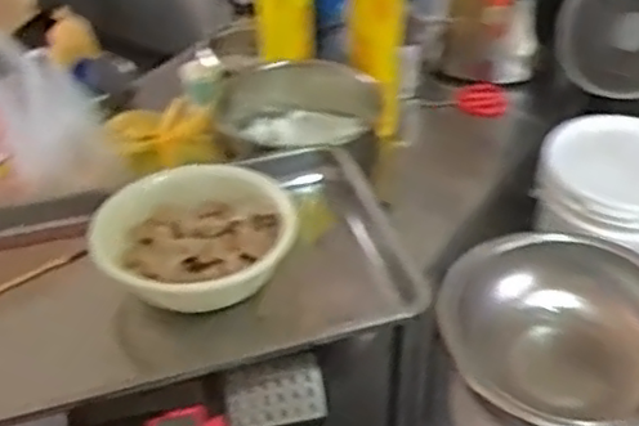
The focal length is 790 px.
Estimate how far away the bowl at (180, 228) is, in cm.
103.4
